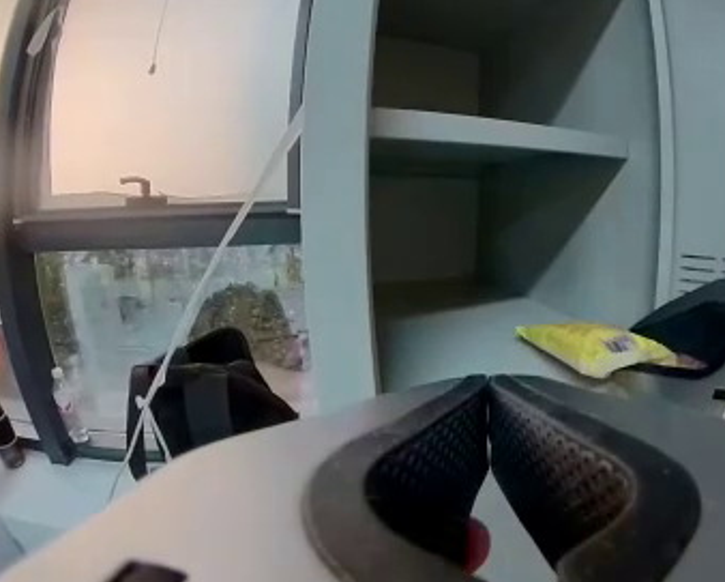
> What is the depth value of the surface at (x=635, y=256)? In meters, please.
I'd say 0.232m.
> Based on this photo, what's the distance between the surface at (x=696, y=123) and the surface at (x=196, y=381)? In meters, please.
Roughly 0.816m in a straight line.
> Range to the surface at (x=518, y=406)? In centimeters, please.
The depth is 8.3cm.
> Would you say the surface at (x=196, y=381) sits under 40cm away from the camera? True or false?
False
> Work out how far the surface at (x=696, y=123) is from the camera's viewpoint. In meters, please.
About 0.142m.
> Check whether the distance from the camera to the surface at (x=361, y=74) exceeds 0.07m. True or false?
True
